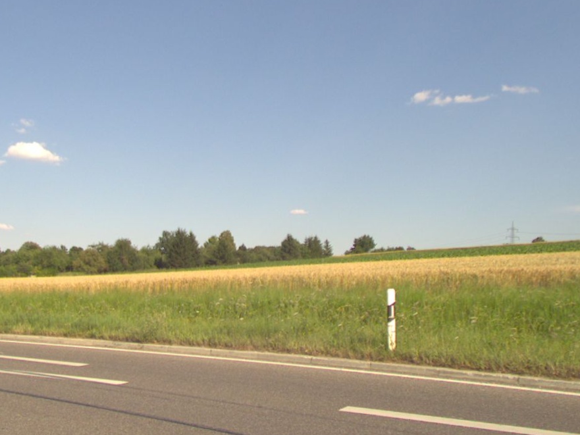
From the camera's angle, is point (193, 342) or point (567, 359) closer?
point (567, 359)

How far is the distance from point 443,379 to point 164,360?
4.44 meters

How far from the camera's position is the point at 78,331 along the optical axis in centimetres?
1344

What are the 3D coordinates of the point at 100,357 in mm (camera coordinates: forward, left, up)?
(11057, 3318, -2384)

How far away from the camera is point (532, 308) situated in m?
12.3

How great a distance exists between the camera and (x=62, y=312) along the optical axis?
1740cm

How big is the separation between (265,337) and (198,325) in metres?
4.02

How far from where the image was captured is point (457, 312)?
1295cm

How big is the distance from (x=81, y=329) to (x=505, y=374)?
8550mm

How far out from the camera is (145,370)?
9565mm

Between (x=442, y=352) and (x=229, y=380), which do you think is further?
(x=442, y=352)

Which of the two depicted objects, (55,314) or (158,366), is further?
(55,314)

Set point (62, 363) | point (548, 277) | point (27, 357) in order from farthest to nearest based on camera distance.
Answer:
1. point (548, 277)
2. point (27, 357)
3. point (62, 363)

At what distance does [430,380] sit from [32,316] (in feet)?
34.2

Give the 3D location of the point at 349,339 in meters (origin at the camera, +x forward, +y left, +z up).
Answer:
(10.71, -0.93, -1.90)

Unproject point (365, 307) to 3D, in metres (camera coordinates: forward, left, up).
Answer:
(14.27, -1.54, -1.85)

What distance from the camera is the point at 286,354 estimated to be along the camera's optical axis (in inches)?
418

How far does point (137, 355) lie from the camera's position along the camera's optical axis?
11.5m

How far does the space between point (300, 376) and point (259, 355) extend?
178 cm

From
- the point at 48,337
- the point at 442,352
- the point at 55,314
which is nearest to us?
the point at 442,352

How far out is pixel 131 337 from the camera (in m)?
12.4

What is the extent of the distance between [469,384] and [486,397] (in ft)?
2.54

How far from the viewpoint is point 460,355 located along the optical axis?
9367mm
